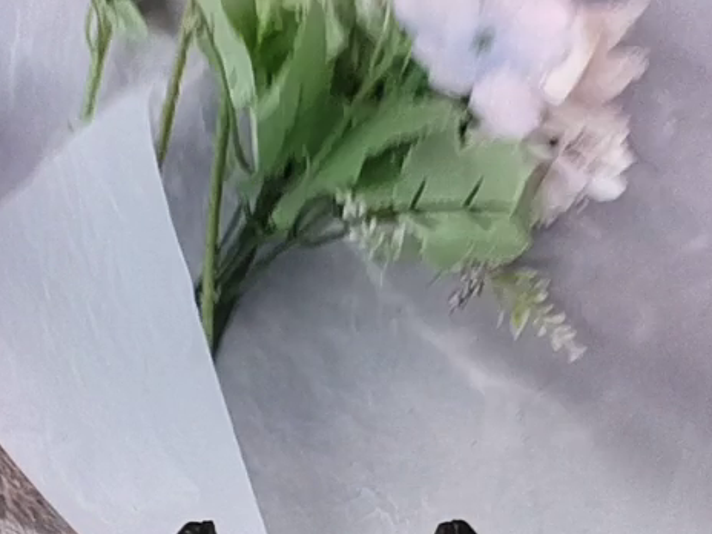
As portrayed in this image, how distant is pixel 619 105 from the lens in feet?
0.653

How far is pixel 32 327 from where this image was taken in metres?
0.229

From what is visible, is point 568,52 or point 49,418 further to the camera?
point 49,418

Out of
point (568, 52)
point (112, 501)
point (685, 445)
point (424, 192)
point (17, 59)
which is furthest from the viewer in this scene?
point (17, 59)

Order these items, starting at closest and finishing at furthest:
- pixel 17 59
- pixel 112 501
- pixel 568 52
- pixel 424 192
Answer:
pixel 568 52, pixel 424 192, pixel 112 501, pixel 17 59

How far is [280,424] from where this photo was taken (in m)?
0.202

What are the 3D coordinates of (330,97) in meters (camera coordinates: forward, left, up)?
(0.134, 0.006, 0.045)

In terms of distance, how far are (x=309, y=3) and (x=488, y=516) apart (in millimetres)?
184

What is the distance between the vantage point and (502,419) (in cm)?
18.8

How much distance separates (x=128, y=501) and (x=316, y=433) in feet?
0.319

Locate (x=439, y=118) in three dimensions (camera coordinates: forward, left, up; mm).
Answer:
(126, -21, 37)

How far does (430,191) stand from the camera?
0.494ft

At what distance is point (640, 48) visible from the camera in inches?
7.93

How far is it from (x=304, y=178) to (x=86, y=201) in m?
0.140

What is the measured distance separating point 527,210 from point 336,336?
0.099 meters

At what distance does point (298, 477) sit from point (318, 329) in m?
0.061

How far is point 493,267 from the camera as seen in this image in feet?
0.648

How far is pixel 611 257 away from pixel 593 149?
80mm

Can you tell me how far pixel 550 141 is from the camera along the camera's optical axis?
4.90 inches

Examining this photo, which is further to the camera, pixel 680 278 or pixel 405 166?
pixel 680 278

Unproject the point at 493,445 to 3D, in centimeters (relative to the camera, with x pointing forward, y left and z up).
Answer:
(18.7, -5.3, -6.7)

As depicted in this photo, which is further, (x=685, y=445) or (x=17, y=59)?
(x=17, y=59)

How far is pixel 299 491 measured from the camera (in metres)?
0.196
